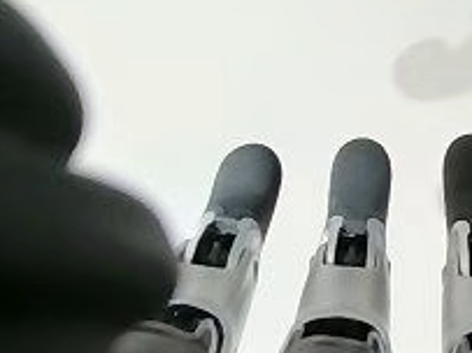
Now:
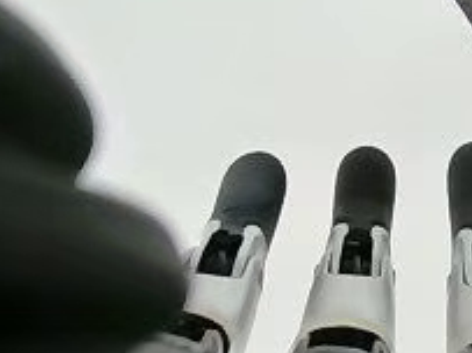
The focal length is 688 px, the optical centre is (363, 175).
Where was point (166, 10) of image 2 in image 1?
out of view
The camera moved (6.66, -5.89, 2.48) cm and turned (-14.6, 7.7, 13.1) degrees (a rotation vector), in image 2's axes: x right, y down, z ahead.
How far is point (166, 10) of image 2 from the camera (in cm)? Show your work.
Match in image 1: out of view, so can't triangulate
Depth ≈ 27.1 cm
